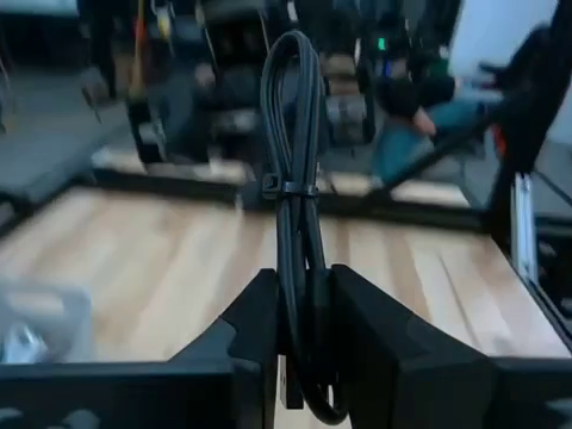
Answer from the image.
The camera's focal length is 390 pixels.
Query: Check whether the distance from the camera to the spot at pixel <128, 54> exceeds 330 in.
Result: No.
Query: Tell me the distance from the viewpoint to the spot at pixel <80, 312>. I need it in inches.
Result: 12.6 in, roughly.
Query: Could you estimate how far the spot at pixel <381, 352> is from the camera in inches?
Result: The spot at pixel <381, 352> sits about 2.5 in away.
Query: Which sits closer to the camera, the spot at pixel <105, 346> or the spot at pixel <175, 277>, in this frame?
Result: Should be the spot at pixel <105, 346>.
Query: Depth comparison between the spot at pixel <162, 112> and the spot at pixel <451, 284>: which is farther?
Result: I think the spot at pixel <451, 284>.
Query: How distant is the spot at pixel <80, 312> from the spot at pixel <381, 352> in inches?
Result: roughly 12.9 in
